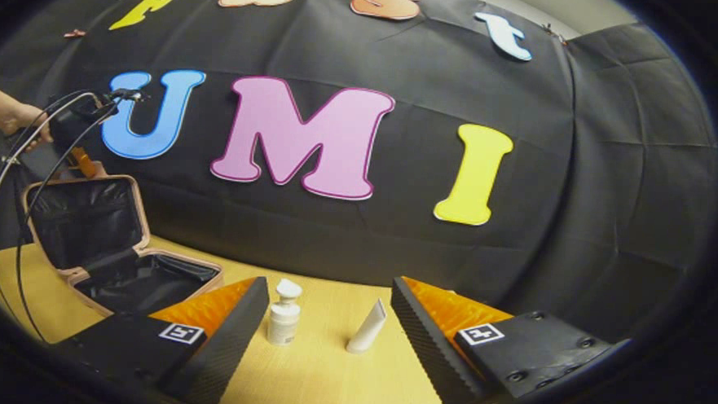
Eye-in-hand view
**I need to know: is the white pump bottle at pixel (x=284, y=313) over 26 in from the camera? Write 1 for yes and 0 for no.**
0

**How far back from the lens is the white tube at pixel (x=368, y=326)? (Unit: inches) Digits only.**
14.2

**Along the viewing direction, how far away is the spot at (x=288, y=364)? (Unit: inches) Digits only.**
12.3

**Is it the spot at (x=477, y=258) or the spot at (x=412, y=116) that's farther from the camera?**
spot at (x=477, y=258)

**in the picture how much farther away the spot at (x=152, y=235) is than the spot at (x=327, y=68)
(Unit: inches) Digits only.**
4.3

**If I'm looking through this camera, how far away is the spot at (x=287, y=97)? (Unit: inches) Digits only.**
18.1

